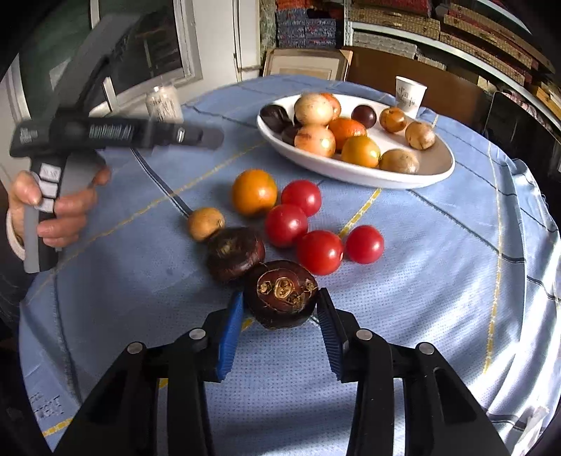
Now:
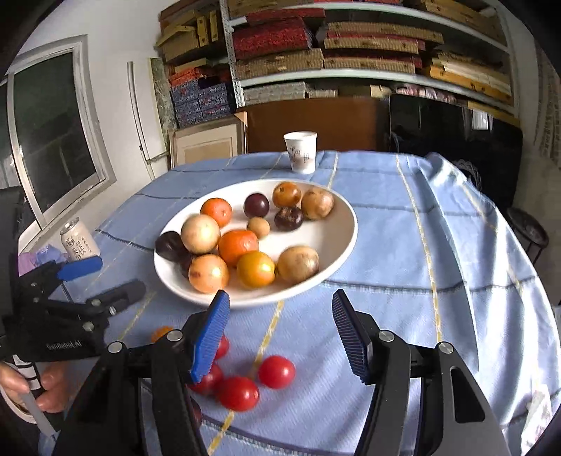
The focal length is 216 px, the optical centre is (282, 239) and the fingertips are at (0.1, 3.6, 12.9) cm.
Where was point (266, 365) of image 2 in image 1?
[357, 233]
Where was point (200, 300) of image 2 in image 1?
[307, 154]
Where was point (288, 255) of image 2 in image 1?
[394, 152]
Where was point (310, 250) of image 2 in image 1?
[413, 157]
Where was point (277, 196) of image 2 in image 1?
[385, 116]
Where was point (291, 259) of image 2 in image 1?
[396, 155]
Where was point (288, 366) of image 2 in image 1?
[380, 241]
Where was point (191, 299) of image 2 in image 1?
[298, 152]
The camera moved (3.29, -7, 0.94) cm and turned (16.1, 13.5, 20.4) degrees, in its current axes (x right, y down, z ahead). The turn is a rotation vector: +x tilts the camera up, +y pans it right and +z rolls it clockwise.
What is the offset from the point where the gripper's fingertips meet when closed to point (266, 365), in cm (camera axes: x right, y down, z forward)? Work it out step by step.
In image 1: (357, 233)
Lens distortion: too large to triangulate
Depth: about 13.6 cm
Right of the camera: about -1.1 cm
Down from the camera: about 9.1 cm
Offset = (right, down, depth) - fingertips = (-1.1, 9.1, 13.6) - (0.1, 3.6, 12.9) = (-1.2, 5.5, 0.7) cm
Between the fingers? no
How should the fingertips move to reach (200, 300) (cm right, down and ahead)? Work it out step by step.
In image 1: (307, 154)
Lens distortion: too large to triangulate
Depth: about 16.9 cm
Right of the camera: about -6.9 cm
Down from the camera: about 5.2 cm
Offset = (right, down, depth) - fingertips = (-6.9, 5.2, 16.9) - (0.1, 3.6, 12.9) = (-7.0, 1.6, 4.0) cm
Between the fingers? no
